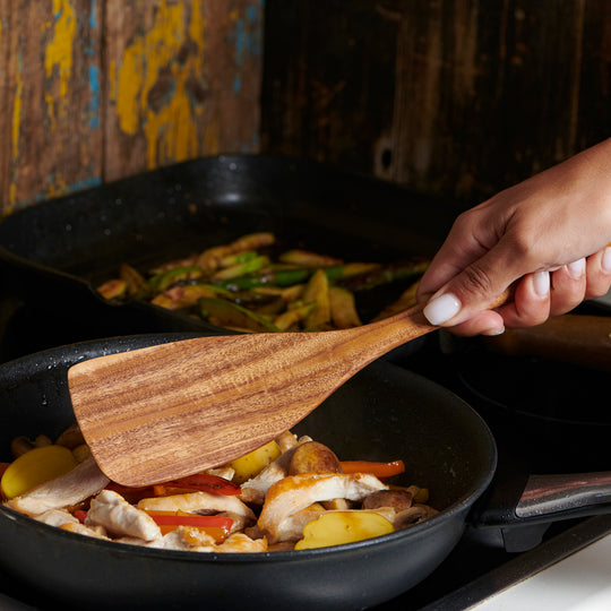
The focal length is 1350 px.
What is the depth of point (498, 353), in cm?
92.9
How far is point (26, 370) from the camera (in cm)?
75.6
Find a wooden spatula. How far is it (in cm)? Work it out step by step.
Location: (217, 395)
Edges: (85, 432), (502, 300)
Apparent size = √((502 - 85)² + (432 - 300)²) = 437 px
Actual size ≈ 23.9 cm
Distance = focal length · actual size / apparent size = 1350 · 23.9 / 437 = 73.8 cm
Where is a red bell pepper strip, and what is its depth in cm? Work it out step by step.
Location: (205, 484)
Edges: (161, 484), (241, 489)
Apparent size = √((241 - 161)² + (489 - 484)²) = 80 px
Actual size ≈ 4.4 cm
Distance = focal length · actual size / apparent size = 1350 · 4.4 / 80 = 74.3 cm
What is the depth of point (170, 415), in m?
0.724
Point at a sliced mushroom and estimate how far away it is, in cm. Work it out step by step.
Location: (389, 499)
Edges: (363, 501), (413, 497)
Apparent size = √((413 - 363)² + (501 - 497)²) = 50 px
Actual size ≈ 2.6 cm
Distance = focal length · actual size / apparent size = 1350 · 2.6 / 50 = 70.2 cm
